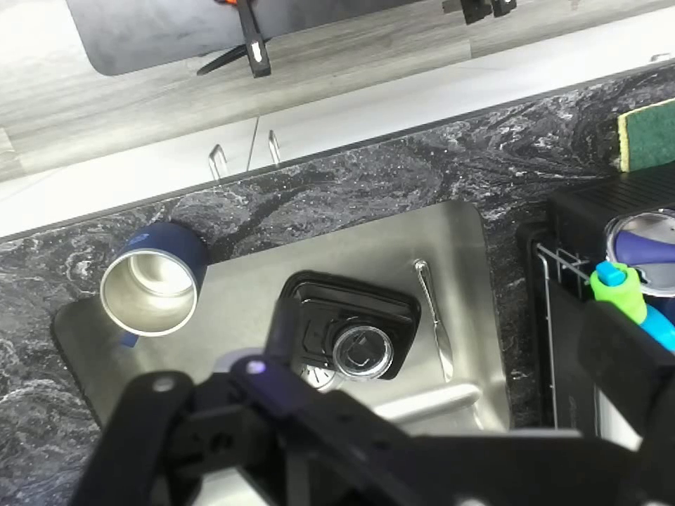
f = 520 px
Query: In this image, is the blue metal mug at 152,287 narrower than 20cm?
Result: Yep.
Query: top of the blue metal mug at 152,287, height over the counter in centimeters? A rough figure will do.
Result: About 10cm.
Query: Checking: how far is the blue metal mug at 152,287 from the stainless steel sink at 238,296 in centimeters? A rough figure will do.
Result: About 20cm.
